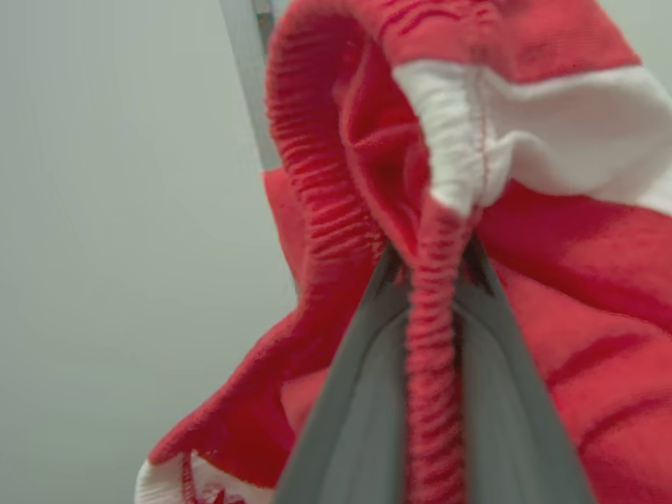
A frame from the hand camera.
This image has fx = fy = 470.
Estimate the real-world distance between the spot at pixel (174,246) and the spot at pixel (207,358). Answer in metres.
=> About 0.151 metres apart.
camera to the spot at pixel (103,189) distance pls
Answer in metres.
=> It's 0.510 metres away.
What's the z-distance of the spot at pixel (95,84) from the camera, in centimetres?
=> I'd estimate 47.4 centimetres.
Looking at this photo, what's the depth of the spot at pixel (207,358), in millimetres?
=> Roughly 619 millimetres.
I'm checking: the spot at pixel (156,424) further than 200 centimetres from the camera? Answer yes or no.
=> No.
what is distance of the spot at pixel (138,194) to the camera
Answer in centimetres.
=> Approximately 52.3 centimetres.
